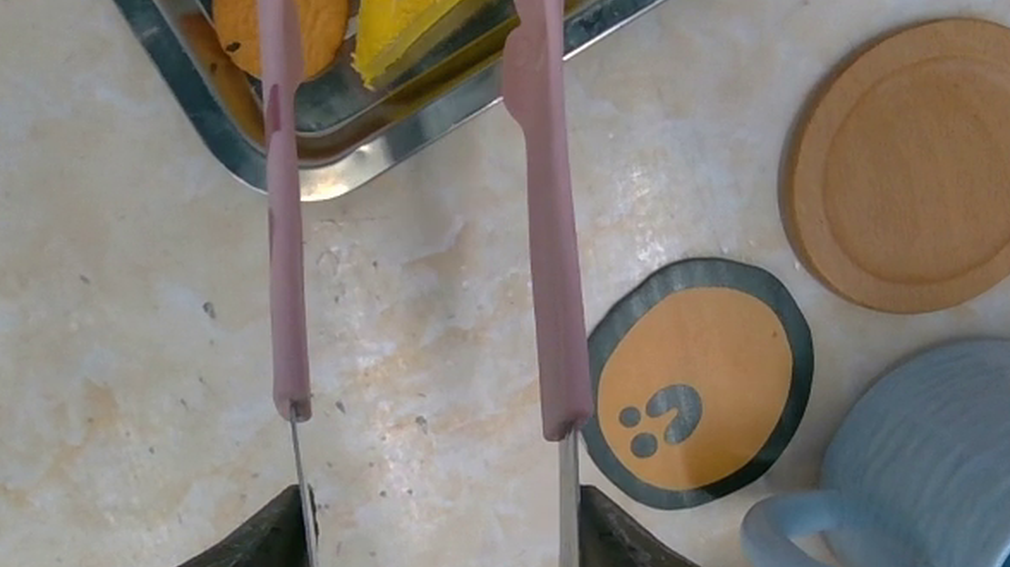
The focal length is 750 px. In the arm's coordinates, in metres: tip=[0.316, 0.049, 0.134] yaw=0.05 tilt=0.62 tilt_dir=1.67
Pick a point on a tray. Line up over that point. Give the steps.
Tray: pixel (426, 131)
Spot straight below the gripper: (464, 370)
Error right in the picture ≈ -0.012 m
Error up in the picture ≈ 0.079 m
Picture right, in the arm's axes = (cos(yaw), sin(yaw)) = (cos(0.05), sin(0.05)) = (0.999, 0.050)
Picture up, in the arm's axes = (-sin(yaw), cos(yaw)) = (-0.050, 0.999)
Move = error right · picture right + error up · picture up = -0.012 · (0.999, 0.050) + 0.079 · (-0.050, 0.999) = (-0.016, 0.078) m
Target = tip + move = (0.316, 0.049) + (-0.016, 0.078) = (0.300, 0.127) m
Distance to move = √((-0.016)² + 0.078²) = 0.080 m
Lined up before moving (within 0.02 m)? 0.080 ≥ 0.02, so no
